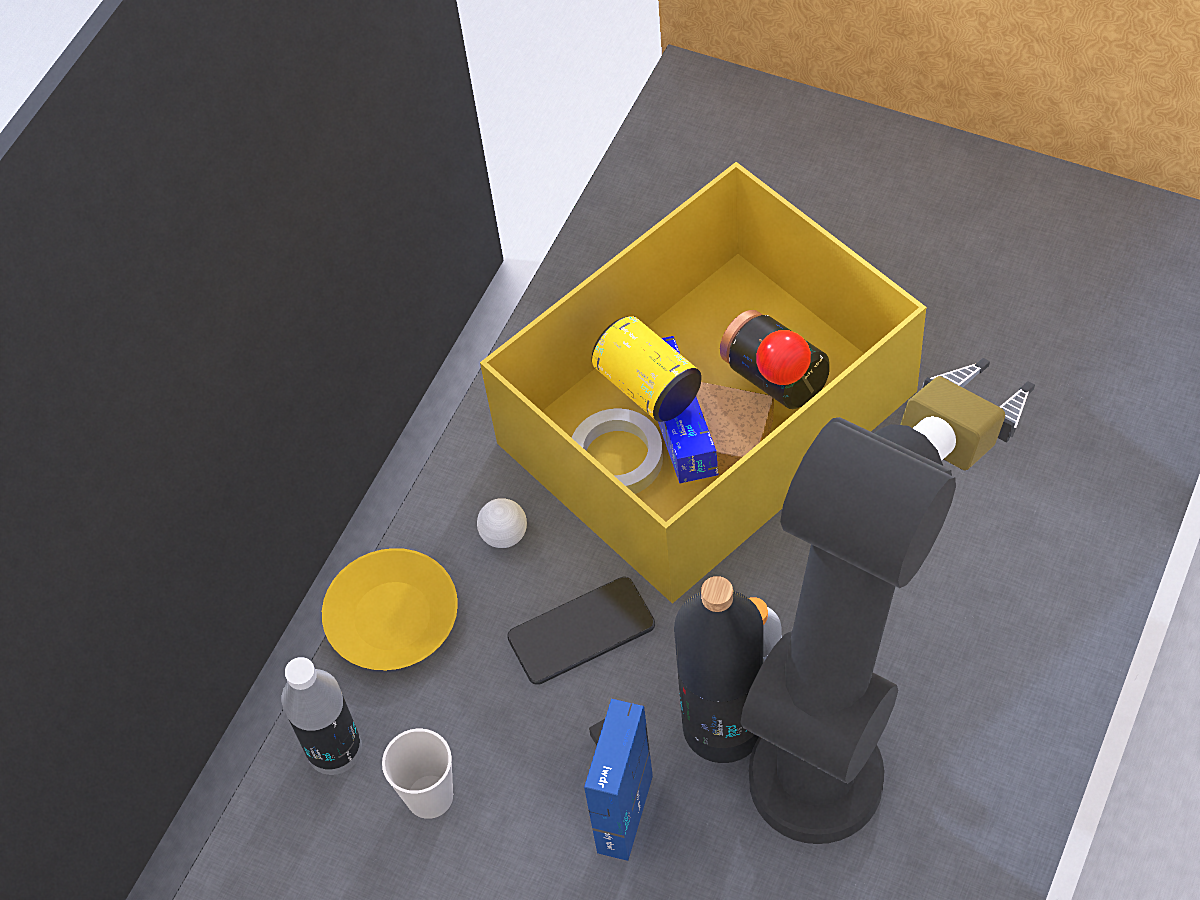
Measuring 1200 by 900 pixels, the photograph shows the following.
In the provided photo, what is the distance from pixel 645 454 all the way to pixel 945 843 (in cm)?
57.4

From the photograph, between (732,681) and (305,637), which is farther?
(305,637)

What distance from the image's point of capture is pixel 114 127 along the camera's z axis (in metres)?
2.191

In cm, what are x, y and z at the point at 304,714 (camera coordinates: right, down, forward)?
(-30.2, 27.0, 209.1)

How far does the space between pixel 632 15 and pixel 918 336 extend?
1.542 meters

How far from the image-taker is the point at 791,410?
95.00 inches

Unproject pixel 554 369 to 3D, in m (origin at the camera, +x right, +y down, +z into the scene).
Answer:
(-0.053, -0.094, 2.395)

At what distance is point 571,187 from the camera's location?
3.477 metres

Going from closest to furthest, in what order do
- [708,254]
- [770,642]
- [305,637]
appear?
1. [770,642]
2. [708,254]
3. [305,637]

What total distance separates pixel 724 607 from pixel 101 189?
82.6 centimetres

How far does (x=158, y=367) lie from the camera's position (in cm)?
245.0

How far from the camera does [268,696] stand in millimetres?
3011

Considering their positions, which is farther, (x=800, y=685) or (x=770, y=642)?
(x=770, y=642)

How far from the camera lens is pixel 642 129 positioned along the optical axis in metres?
2.661

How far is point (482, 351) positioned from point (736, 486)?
3.827 feet

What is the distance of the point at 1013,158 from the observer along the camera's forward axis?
2.592 m

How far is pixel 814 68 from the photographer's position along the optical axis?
2.649 meters

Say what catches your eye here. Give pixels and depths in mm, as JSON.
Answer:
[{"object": "ball", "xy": [501, 523], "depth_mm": 2302}]
